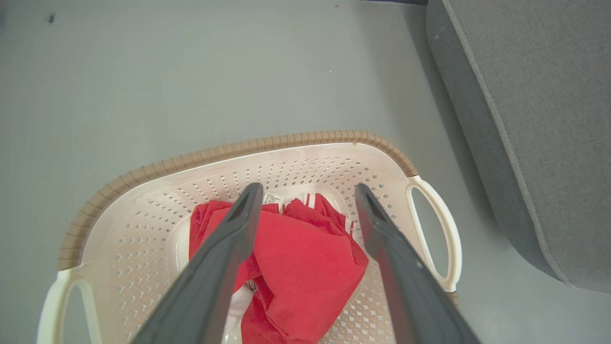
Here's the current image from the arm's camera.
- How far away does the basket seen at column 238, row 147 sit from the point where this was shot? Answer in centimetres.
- 19.3 cm
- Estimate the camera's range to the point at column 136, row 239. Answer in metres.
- 0.203 m
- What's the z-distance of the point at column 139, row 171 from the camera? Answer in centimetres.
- 16.5 cm
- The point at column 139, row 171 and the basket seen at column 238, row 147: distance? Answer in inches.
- 2.9 in
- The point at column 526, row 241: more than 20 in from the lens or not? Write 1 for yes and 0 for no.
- 0
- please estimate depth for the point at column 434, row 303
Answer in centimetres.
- 6.7 cm
